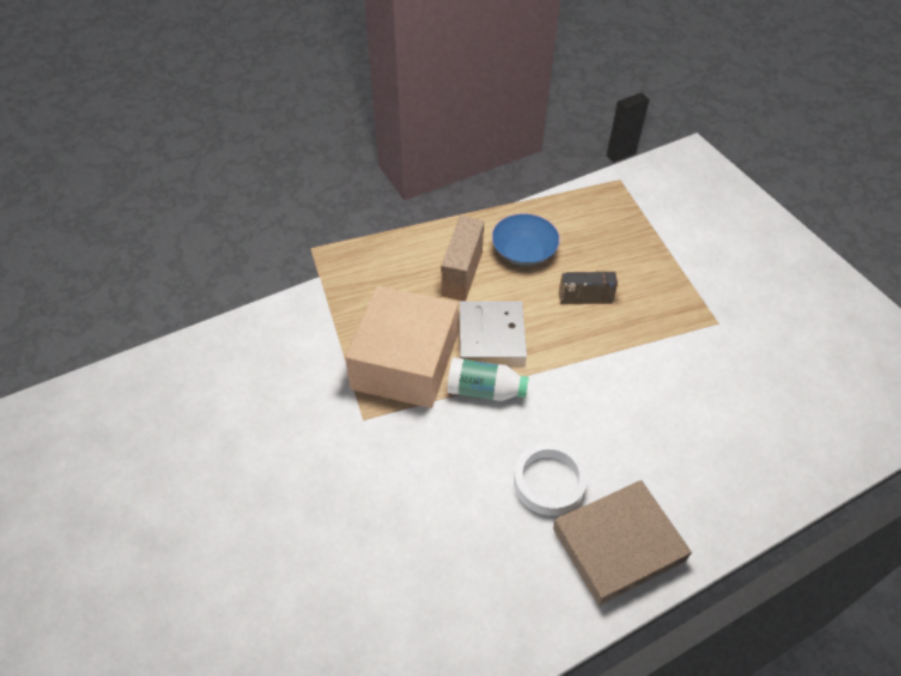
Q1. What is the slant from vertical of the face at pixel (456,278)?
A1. 0°

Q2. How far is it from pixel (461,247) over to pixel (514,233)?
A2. 0.15 m

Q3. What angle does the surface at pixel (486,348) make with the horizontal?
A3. 0°

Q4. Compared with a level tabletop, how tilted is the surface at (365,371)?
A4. 90°

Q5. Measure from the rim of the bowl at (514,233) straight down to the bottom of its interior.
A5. 0.03 m

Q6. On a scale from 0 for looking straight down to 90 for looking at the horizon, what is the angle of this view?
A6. 37°

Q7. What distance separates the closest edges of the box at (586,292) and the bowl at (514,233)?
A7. 0.05 m

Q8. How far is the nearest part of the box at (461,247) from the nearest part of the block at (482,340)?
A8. 0.02 m

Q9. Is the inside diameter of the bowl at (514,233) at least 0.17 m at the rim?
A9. no

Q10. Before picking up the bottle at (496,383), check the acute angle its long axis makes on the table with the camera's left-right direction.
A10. 10°

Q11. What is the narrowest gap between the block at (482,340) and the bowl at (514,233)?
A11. 0.07 m

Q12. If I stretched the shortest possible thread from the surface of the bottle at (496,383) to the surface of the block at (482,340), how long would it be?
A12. 0.01 m

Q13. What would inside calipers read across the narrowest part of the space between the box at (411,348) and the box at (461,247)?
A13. 0.07 m

